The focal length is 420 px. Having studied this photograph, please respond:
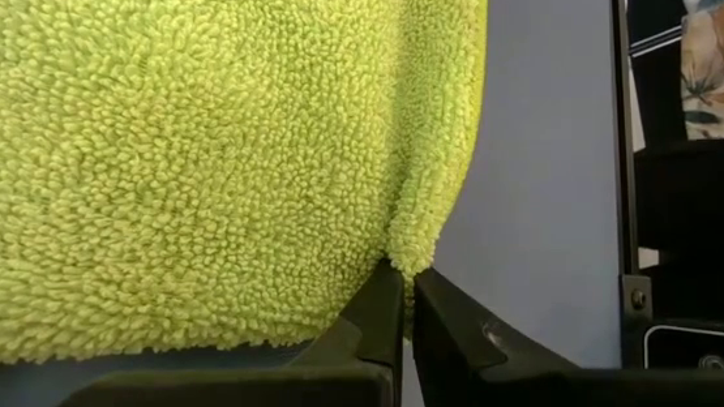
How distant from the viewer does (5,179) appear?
3.16 inches

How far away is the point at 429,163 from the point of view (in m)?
0.111

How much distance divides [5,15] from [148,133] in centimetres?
3.3

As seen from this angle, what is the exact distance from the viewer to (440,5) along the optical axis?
0.395 feet

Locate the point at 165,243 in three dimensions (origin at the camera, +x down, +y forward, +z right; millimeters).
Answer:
(9, 92, -43)

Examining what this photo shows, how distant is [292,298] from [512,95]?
86 mm

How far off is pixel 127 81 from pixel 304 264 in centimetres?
5.7

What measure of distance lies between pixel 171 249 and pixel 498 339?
69 millimetres

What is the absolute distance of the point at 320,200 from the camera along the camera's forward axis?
10.9cm

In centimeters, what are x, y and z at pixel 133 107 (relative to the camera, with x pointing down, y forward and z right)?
(-2.1, 9.1, -4.9)

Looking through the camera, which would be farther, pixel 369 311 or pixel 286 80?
pixel 286 80

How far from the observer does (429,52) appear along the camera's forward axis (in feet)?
0.393

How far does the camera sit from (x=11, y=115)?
0.268 feet

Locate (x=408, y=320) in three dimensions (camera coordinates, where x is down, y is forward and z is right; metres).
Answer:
(0.025, 0.091, 0.010)

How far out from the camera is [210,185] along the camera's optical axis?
9.7 centimetres

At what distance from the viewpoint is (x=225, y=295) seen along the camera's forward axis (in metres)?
0.097

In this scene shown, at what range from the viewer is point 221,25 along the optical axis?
0.332ft

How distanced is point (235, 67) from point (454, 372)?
82 mm

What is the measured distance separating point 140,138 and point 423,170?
2.64 inches
